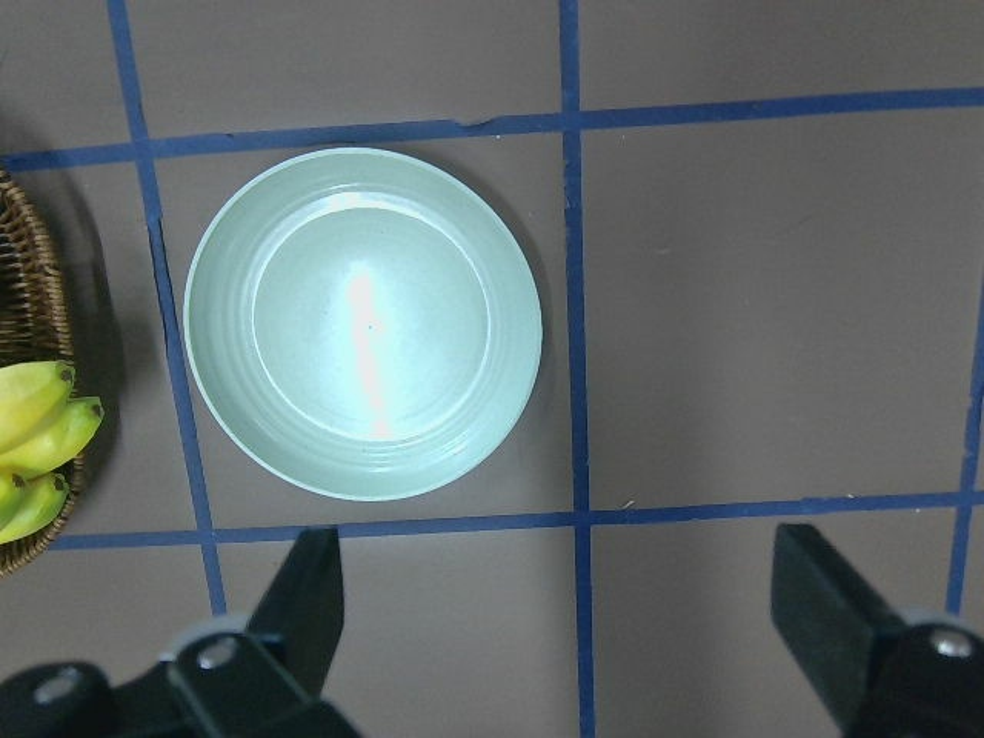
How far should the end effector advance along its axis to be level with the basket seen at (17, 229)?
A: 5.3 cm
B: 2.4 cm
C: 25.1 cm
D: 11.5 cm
C: 25.1 cm
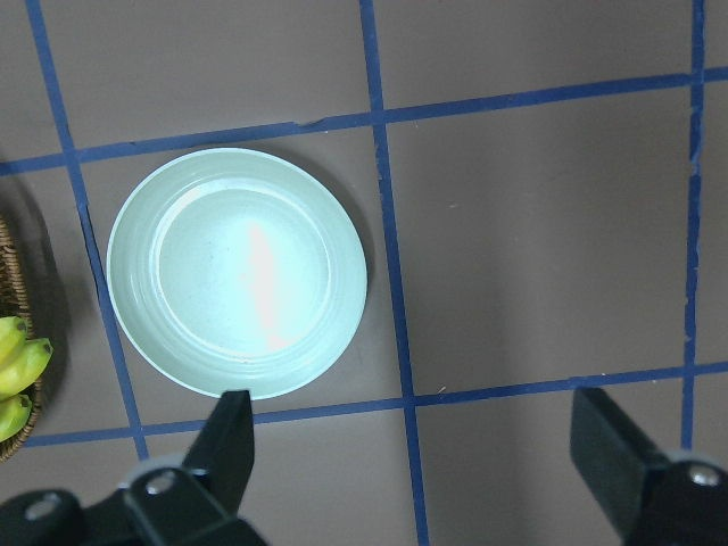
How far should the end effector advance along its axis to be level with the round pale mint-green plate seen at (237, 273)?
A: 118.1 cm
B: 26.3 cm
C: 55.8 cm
B: 26.3 cm
